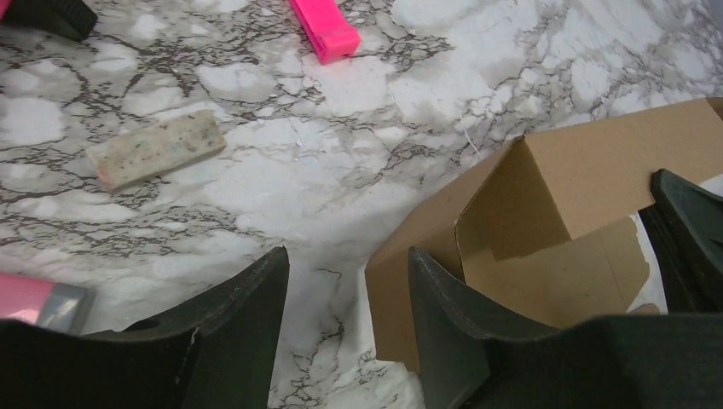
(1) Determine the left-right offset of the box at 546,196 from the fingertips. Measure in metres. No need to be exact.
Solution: right: 0.08 metres
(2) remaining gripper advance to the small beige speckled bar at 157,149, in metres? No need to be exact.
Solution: 0.04 metres
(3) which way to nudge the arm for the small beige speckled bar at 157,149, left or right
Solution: left
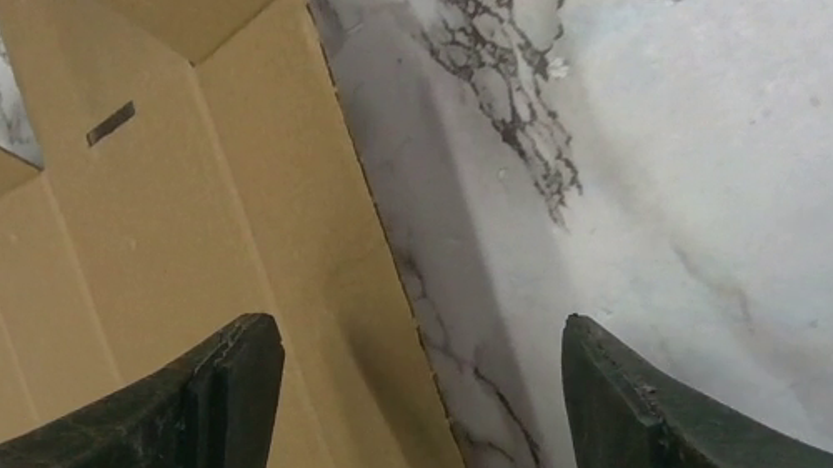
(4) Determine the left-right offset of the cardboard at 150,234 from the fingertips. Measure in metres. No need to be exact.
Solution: left: 0.08 metres
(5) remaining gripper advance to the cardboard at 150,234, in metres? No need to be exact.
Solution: 0.05 metres
